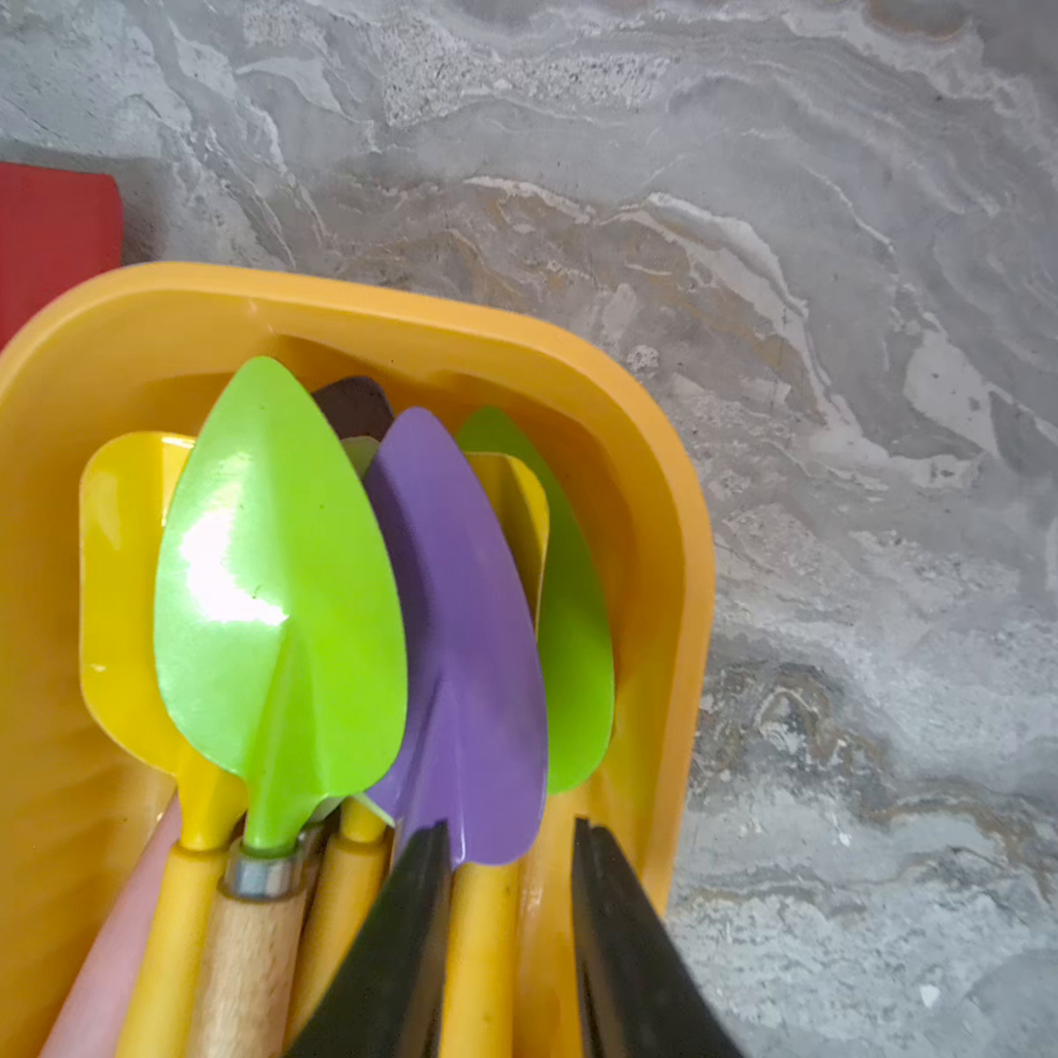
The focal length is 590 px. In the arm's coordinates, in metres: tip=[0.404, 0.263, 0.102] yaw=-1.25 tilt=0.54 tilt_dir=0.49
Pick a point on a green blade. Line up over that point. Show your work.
Green blade: pixel (278, 604)
Going straight down, the gripper lands at: (536, 781)
Offset right in the picture ≈ -0.058 m
Offset up in the picture ≈ 0.035 m
Picture right, in the arm's axes = (cos(yaw), sin(yaw)) = (cos(-1.25), sin(-1.25)) = (0.315, -0.949)
Picture up, in the arm's axes = (-sin(yaw), cos(yaw)) = (0.949, 0.315)
Move = offset right × picture right + offset up × picture up = -0.058 × (0.315, -0.949) + 0.035 × (0.949, 0.315) = (0.015, 0.066) m
Target = tip + move = (0.404, 0.263) + (0.015, 0.066) = (0.419, 0.329) m
Distance to move = √(0.015² + 0.066²) = 0.068 m
Lined up to begin with (within 0.02 m)? 0.068 ≥ 0.02, so no
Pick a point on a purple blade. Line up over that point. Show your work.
Purple blade: pixel (467, 642)
Going straight down, the gripper lands at: (536, 781)
Offset right in the picture ≈ -0.015 m
Offset up in the picture ≈ 0.028 m
Picture right, in the arm's axes = (cos(yaw), sin(yaw)) = (cos(-1.25), sin(-1.25)) = (0.315, -0.949)
Picture up, in the arm's axes = (-sin(yaw), cos(yaw)) = (0.949, 0.315)
Move = offset right × picture right + offset up × picture up = -0.015 × (0.315, -0.949) + 0.028 × (0.949, 0.315) = (0.022, 0.023) m
Target = tip + move = (0.404, 0.263) + (0.022, 0.023) = (0.426, 0.286) m
Distance to move = √(0.022² + 0.023²) = 0.032 m
Lined up to begin with (within 0.02 m)? 0.032 ≥ 0.02, so no
